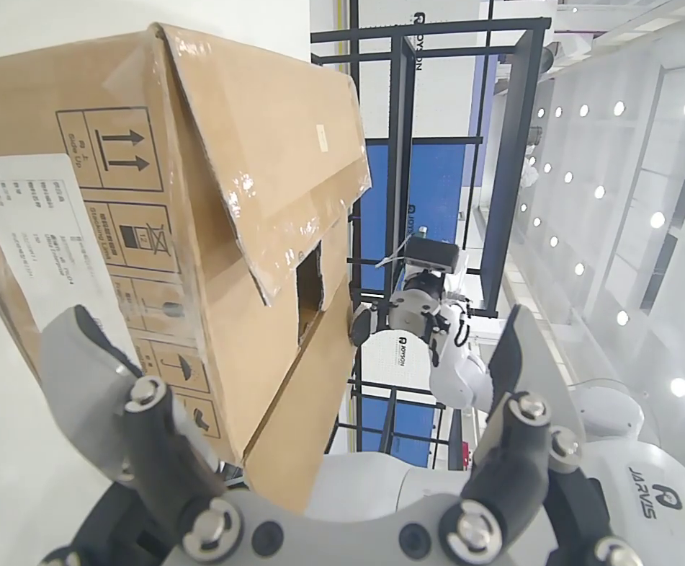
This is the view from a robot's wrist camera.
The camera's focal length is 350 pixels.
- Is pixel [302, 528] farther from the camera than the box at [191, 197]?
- no
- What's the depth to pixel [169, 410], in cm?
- 7.4 cm, roughly.
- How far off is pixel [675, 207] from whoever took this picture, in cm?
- Somewhere near 377.5 cm.
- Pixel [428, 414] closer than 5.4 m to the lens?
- yes
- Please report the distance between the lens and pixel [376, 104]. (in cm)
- 298.2 cm, roughly.
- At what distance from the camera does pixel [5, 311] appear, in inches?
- Approximately 8.0 in.
